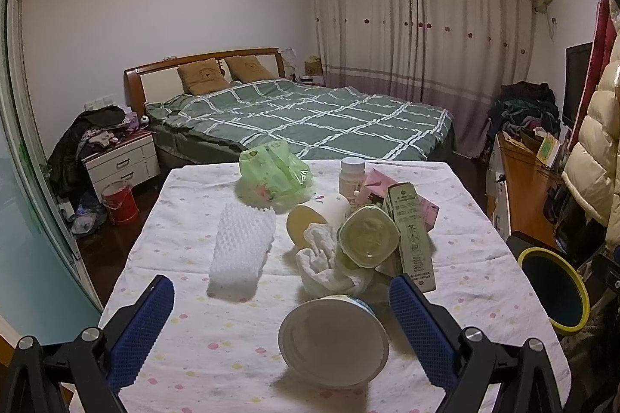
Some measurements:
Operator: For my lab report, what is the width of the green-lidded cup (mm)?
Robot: 51 millimeters
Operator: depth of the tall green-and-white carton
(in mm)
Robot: 242 millimeters
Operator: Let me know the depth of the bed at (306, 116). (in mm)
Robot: 1630 millimeters
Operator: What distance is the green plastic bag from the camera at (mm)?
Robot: 456 millimeters
